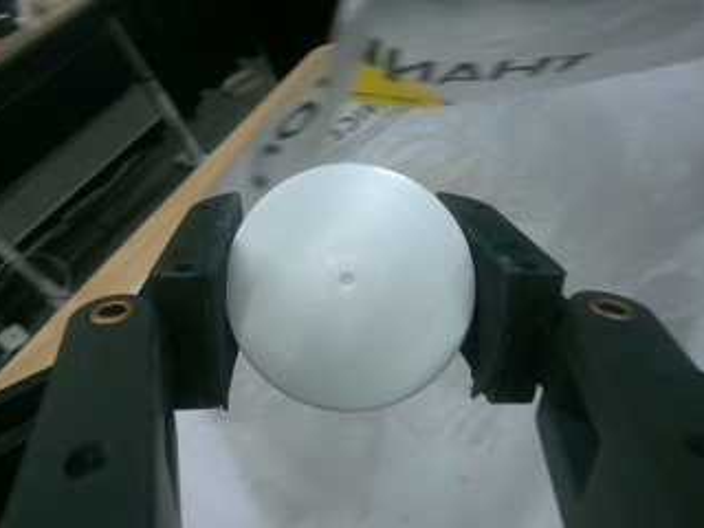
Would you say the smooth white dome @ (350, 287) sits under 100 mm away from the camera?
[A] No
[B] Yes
B
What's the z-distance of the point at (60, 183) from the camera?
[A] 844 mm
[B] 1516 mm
B
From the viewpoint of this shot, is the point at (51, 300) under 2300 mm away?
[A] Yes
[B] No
A
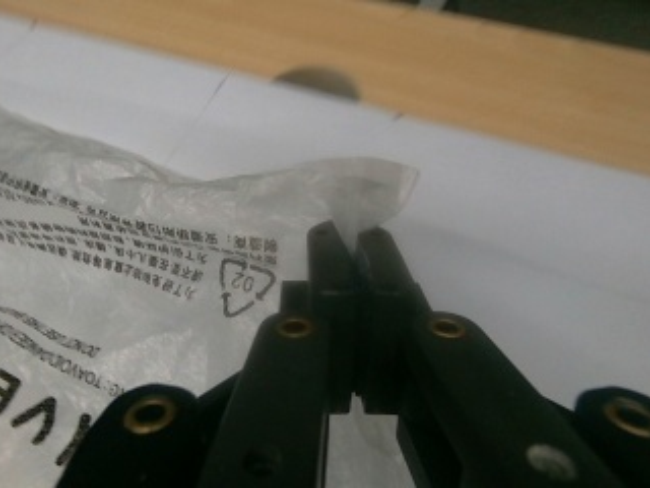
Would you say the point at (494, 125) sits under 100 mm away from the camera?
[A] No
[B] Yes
A
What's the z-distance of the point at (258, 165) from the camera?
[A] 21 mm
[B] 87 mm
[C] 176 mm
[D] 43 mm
C
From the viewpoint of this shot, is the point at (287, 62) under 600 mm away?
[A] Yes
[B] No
A
